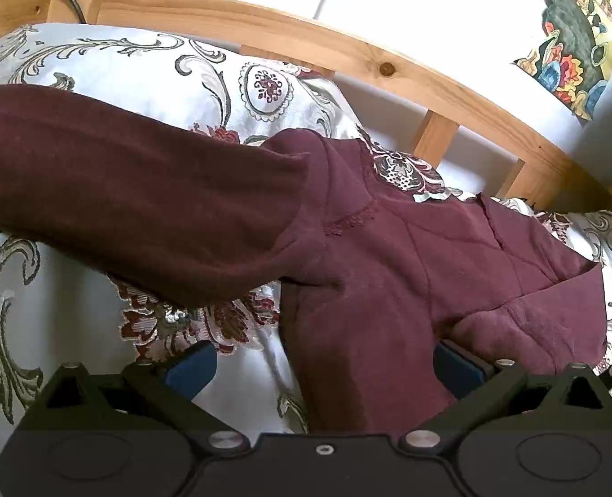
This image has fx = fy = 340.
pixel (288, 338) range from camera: 22 cm
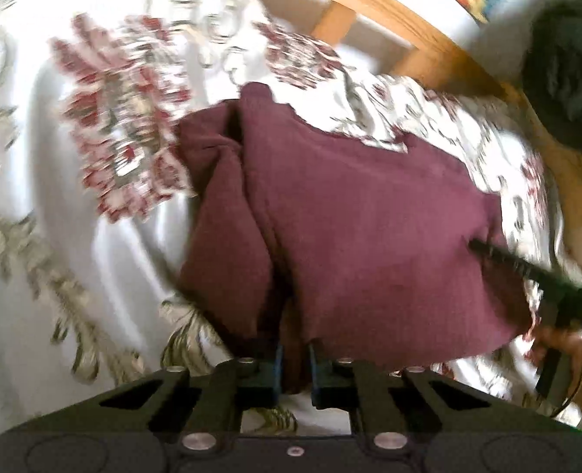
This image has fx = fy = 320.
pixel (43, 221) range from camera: 11 cm
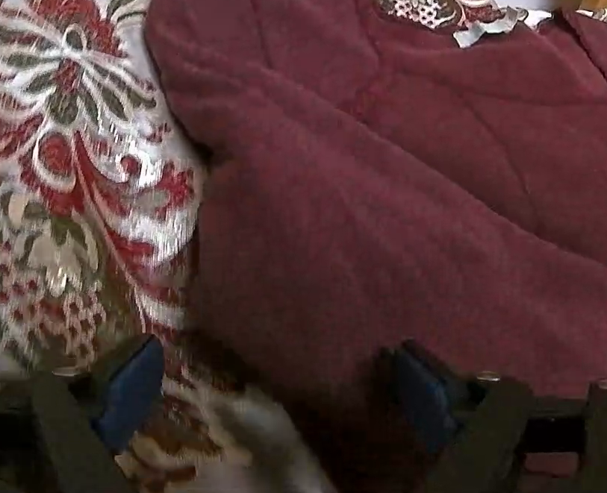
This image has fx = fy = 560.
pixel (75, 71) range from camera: 17 cm
